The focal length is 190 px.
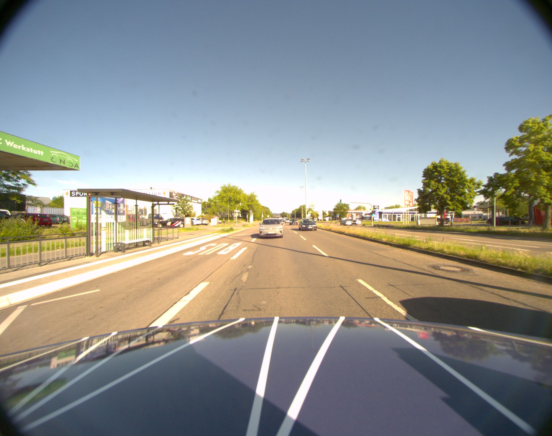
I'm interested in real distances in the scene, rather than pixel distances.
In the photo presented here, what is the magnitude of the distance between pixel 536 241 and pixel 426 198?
20415 millimetres

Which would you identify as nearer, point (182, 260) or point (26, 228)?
point (182, 260)

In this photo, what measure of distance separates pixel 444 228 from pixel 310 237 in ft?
85.0

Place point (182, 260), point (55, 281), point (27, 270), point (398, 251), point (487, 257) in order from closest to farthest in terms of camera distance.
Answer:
point (487, 257), point (55, 281), point (27, 270), point (182, 260), point (398, 251)

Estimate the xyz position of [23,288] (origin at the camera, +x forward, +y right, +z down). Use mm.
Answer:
(4579, -5978, 1620)

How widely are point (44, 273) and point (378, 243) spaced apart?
13.7 m

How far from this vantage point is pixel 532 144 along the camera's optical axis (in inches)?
739

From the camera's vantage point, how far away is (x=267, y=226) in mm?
15329

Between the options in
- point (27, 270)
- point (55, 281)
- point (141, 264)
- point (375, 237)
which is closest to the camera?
point (55, 281)

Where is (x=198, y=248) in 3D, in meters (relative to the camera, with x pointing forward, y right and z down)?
(11.52, -4.65, 1.71)

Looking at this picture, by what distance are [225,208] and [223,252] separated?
7096cm

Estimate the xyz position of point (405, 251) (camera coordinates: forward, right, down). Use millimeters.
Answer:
(8709, 5772, 1386)

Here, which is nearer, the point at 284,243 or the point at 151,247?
the point at 151,247

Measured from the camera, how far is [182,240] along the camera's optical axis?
14.2 metres

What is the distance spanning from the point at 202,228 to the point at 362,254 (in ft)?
84.3

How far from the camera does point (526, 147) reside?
2008cm

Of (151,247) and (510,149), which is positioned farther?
(510,149)

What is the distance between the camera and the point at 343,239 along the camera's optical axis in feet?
47.7

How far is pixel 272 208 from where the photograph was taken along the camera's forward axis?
79.3 meters

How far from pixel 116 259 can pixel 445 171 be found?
40.6m

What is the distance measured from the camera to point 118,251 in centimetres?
834

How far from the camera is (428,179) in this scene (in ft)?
106

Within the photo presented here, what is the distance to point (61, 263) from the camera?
6.53 metres
